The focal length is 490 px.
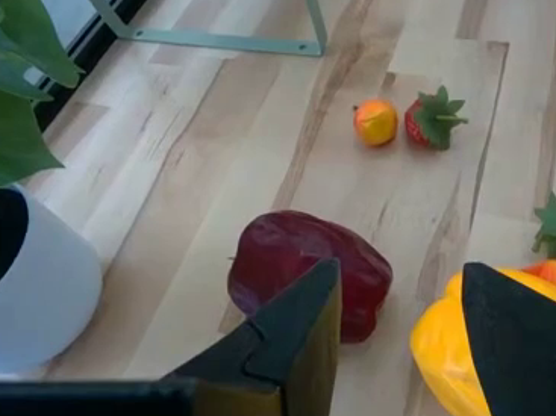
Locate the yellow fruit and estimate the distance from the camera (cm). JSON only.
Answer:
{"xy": [446, 351], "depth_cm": 19.6}

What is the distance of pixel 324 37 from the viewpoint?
387 mm

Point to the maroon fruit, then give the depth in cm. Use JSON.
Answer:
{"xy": [282, 251], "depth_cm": 24.4}

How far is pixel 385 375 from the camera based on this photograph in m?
0.255

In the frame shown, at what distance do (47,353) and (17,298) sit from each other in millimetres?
51

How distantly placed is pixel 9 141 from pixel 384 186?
0.204 metres

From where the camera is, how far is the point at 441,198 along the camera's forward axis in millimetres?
298

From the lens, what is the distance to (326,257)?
0.240 metres

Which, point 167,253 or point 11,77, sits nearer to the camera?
point 11,77

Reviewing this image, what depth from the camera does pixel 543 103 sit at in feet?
1.023

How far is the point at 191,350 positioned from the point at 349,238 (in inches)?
4.65

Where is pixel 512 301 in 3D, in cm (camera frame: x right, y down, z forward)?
(4.0, 1.6, 7.8)

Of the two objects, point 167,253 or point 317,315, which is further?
point 167,253

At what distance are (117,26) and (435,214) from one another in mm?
350

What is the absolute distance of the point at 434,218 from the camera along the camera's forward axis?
293 millimetres

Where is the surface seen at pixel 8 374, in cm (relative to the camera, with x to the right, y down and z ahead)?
(-16.0, 10.0, 32.5)

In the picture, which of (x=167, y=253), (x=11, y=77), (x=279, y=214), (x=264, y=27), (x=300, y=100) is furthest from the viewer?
(x=264, y=27)

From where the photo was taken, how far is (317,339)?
0.077m

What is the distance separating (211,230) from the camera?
0.339 meters
